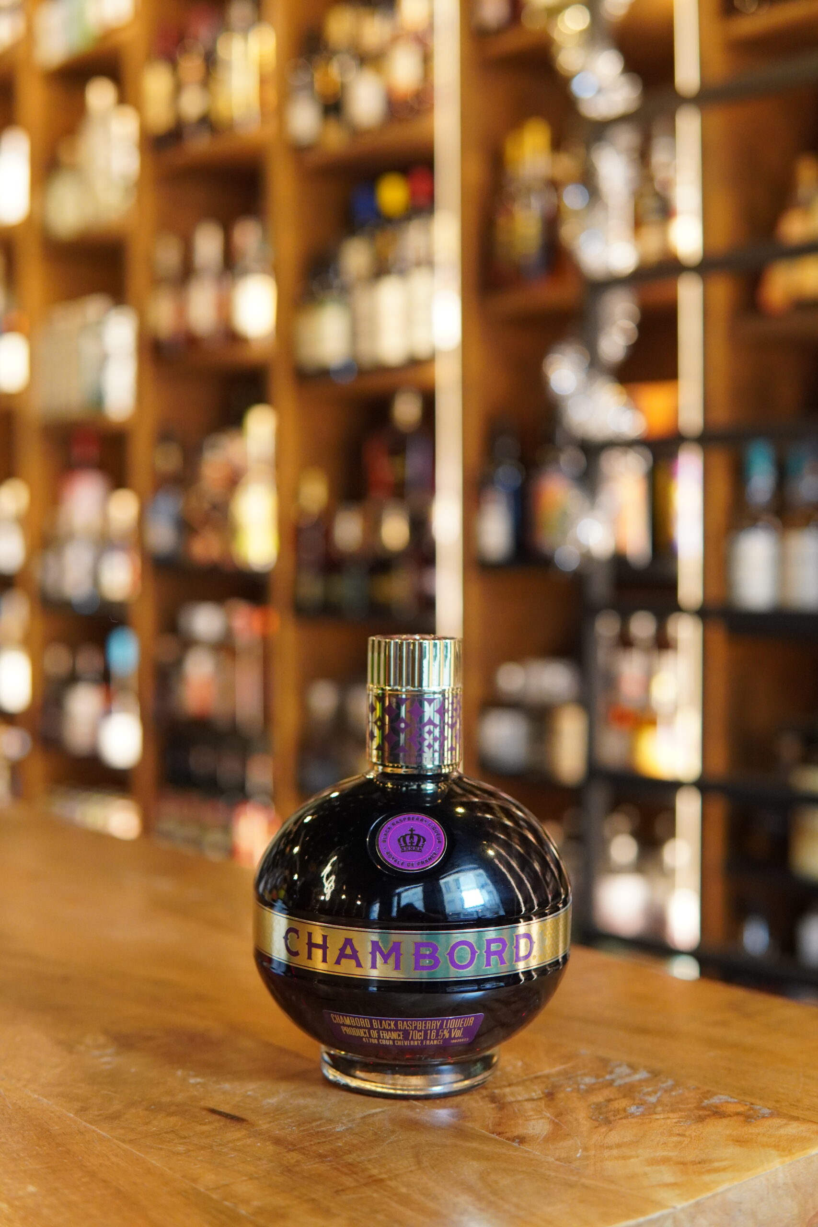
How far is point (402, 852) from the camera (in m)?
0.530
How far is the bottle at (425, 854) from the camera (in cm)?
59.3
